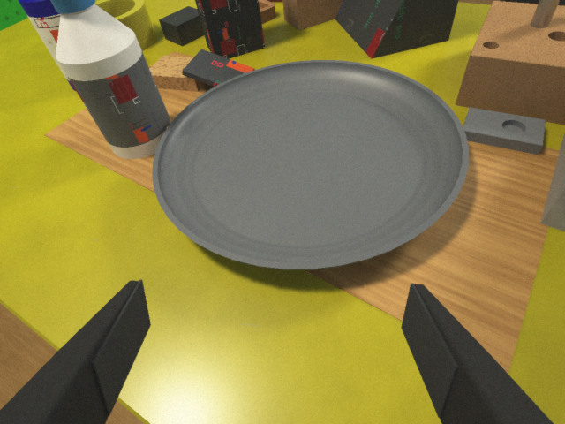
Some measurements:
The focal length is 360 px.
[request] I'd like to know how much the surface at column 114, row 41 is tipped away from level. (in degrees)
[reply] 54
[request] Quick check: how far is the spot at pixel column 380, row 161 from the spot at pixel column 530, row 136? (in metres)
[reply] 0.126
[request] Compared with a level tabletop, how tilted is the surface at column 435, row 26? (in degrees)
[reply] 90
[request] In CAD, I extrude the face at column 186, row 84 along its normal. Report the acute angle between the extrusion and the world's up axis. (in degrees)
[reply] 90
